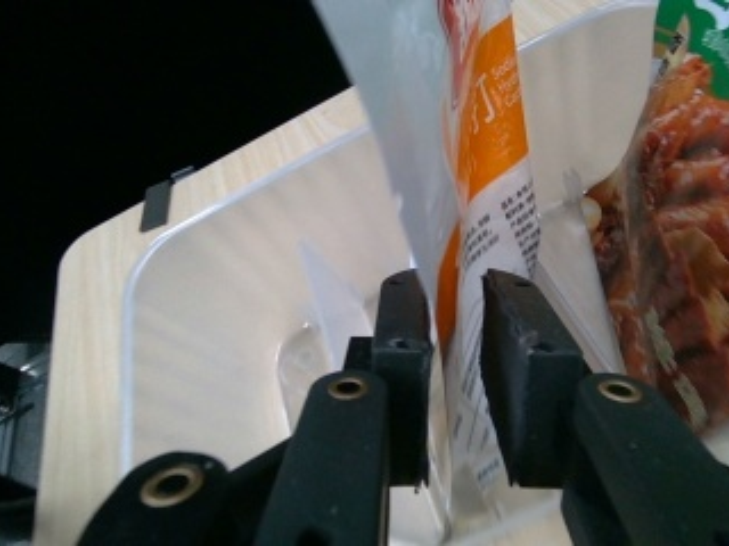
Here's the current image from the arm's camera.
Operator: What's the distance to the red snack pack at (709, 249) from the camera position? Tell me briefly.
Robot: 13.2 centimetres.
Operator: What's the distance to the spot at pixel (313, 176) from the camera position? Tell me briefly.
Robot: 20.7 centimetres.
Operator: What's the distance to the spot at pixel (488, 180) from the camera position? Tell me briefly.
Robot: 12.8 centimetres.
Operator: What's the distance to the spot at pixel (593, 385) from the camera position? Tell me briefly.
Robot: 6.7 centimetres.
